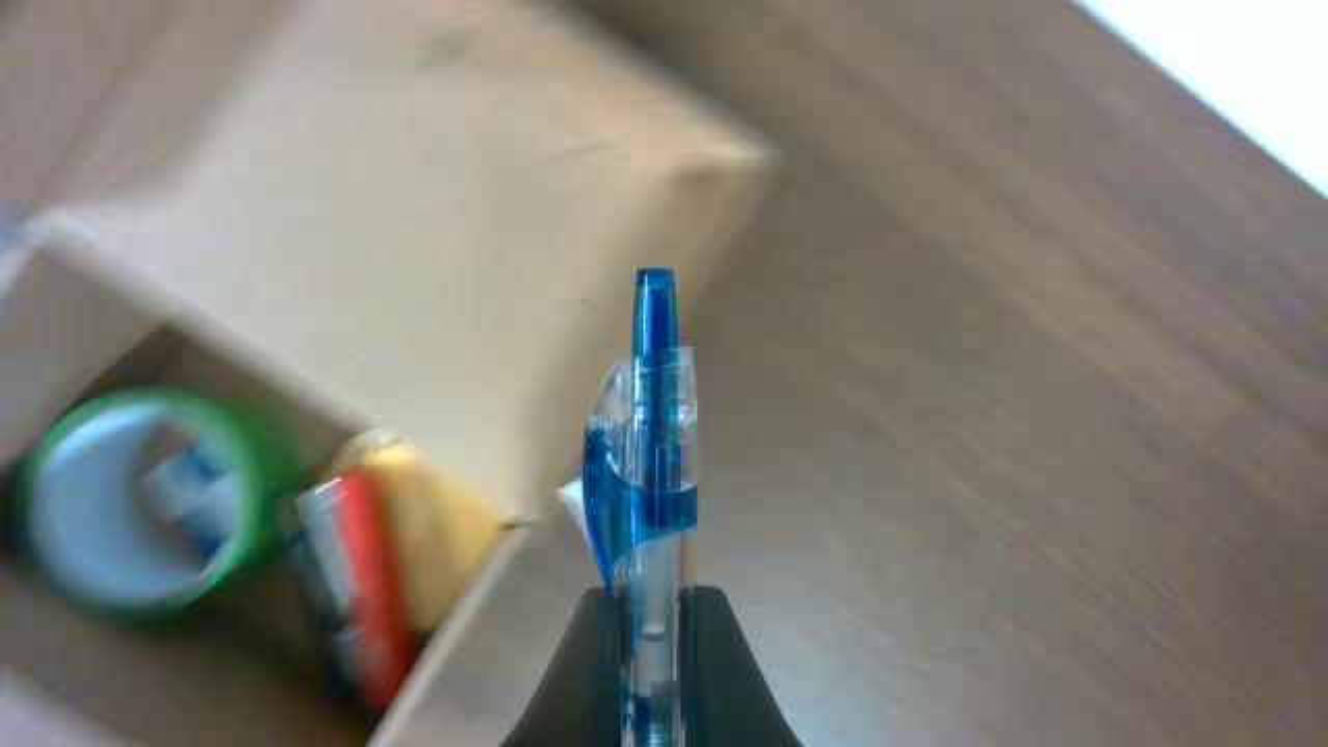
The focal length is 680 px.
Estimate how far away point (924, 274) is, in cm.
34.0
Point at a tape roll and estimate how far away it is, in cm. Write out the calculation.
Location: (121, 557)
Endpoints: (119, 615), (183, 393)
Size in pixels = √((183 - 119)² + (615 - 393)²) = 231 px
Real size ≈ 9.2 cm
Distance from the camera = focal length · real size / size in pixels = 680 · 9.2 / 231 = 27.1 cm
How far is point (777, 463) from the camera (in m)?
0.33
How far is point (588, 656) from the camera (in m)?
0.07
